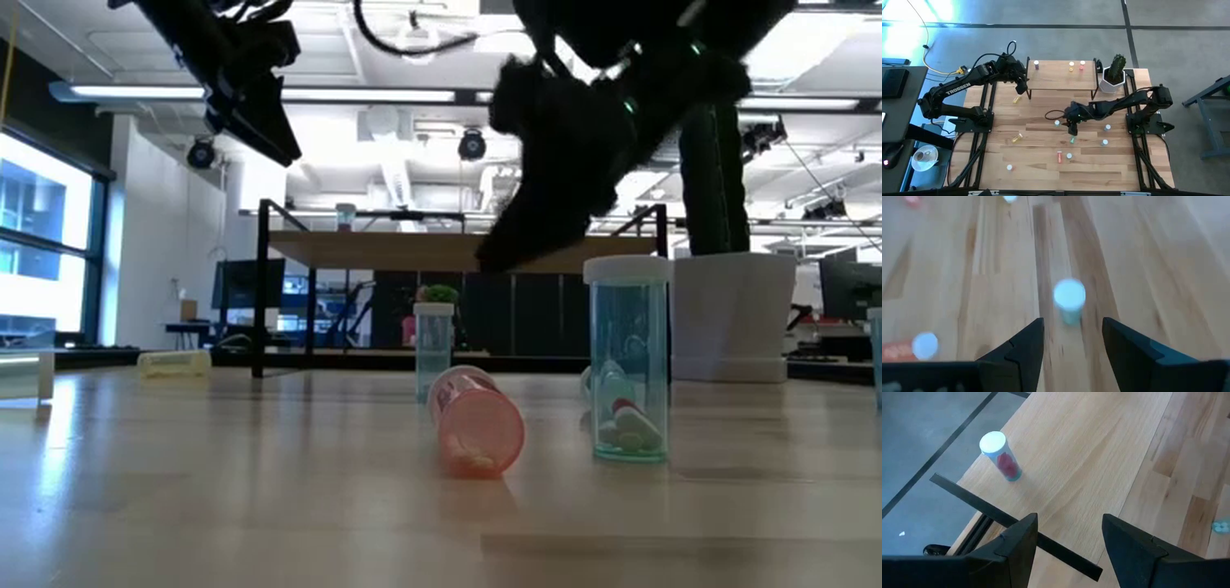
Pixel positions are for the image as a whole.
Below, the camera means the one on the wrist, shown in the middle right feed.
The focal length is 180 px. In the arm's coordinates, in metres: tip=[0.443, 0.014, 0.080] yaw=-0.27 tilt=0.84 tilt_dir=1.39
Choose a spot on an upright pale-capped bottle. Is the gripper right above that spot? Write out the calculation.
Upright pale-capped bottle: pixel (1070, 299)
Where the gripper would land: (1077, 349)
Offset right in the image ≈ -0.005 m
Offset up in the image ≈ 0.028 m
Image right, in the arm's axes = (cos(yaw), sin(yaw)) = (cos(-0.27), sin(-0.27)) = (0.964, -0.267)
Image up, in the arm's axes = (-sin(yaw), cos(yaw)) = (0.267, 0.964)
Move = offset right * image right + offset up * image up = -0.005 * (0.964, -0.267) + 0.028 * (0.267, 0.964) = (0.003, 0.028) m
Goal = tip + move = (0.443, 0.014) + (0.003, 0.028) = (0.446, 0.042) m
Distance to move = sqrt(0.003^2 + 0.028^2) = 0.028 m
Lined up (within 0.02 m)? 0.028 >= 0.02, so no
